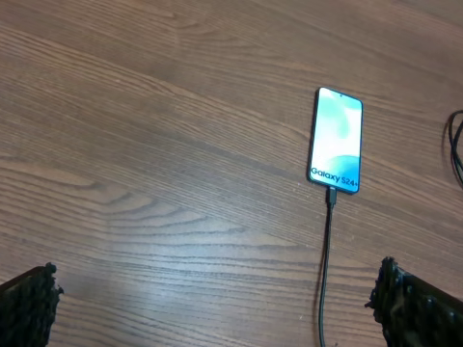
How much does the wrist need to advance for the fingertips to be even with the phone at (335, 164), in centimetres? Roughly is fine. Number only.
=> 32
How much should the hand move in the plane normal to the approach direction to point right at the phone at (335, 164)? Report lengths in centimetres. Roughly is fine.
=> 18 right, 11 down
